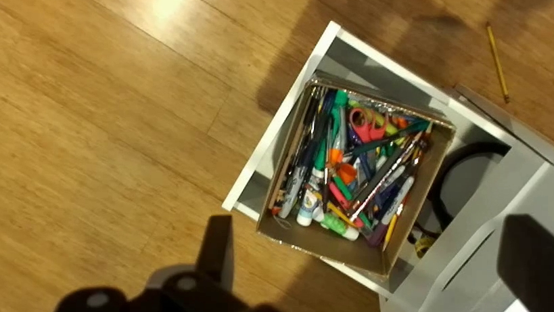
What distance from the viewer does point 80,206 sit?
1398 millimetres

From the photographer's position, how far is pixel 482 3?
112.1cm

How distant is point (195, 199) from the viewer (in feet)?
4.431

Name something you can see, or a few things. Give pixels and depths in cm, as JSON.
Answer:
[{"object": "yellow pencil", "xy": [496, 63], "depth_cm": 114.8}, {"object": "box", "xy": [324, 242], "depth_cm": 74.1}]

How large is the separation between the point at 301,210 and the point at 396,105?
0.215 m

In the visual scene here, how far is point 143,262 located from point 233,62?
64.0 centimetres

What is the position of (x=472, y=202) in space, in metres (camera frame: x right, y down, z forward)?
(0.290, 0.070, 0.736)

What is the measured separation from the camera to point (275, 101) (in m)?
1.249

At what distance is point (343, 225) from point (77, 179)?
910mm

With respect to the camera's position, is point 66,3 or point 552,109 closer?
point 552,109

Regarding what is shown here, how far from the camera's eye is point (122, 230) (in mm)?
1405

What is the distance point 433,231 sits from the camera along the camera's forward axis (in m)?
0.893

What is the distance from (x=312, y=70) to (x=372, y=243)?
10.93 inches

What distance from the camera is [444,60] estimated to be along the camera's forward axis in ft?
3.834

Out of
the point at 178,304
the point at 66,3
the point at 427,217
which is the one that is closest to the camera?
the point at 178,304

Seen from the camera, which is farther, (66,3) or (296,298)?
(296,298)

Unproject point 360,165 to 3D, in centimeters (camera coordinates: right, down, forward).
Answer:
(12.1, 1.4, 71.7)

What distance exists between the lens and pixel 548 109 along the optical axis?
116.4 cm
